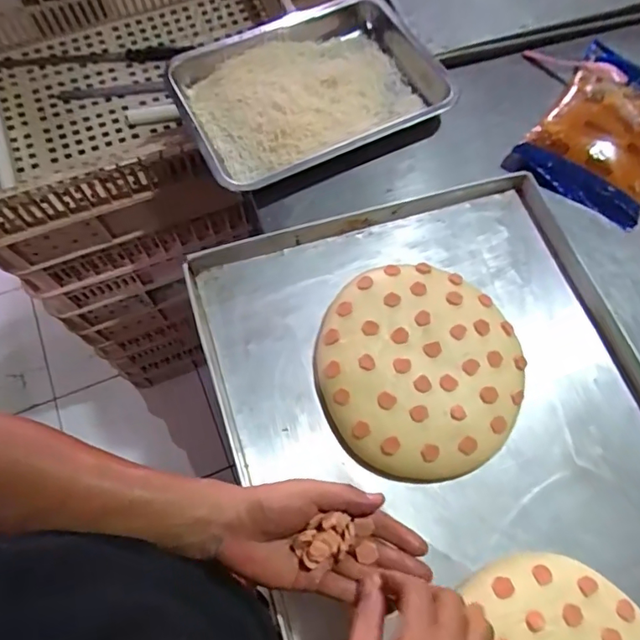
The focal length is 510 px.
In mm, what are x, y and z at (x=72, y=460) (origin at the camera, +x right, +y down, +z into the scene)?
(-189, 108, 392)

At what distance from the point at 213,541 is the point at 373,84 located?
0.65m

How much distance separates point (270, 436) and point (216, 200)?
0.49 m

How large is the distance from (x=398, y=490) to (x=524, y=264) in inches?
12.48

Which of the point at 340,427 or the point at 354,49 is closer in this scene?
the point at 340,427

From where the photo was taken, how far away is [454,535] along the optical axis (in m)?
0.51

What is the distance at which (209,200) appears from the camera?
2.904ft

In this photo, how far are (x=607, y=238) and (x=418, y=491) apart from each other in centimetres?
41.2

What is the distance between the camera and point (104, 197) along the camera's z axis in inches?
32.30

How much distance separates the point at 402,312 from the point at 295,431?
0.17 meters

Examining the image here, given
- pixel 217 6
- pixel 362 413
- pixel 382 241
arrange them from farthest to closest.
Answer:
pixel 217 6
pixel 382 241
pixel 362 413

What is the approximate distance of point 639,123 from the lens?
65.3 centimetres

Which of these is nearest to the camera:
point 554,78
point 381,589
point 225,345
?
point 381,589

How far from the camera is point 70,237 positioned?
842mm

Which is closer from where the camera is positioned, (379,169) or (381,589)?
(381,589)

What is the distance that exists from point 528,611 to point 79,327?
96.0 centimetres

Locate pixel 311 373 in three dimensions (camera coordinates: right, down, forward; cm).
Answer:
(-0.9, 5.9, 55.0)

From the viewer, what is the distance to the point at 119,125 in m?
0.89

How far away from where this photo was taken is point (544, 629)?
437 mm

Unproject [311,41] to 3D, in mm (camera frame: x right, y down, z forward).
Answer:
(-12, -434, 800)

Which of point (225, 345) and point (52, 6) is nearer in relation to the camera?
point (225, 345)

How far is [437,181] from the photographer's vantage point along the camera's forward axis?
687 mm

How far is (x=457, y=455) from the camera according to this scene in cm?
50.7
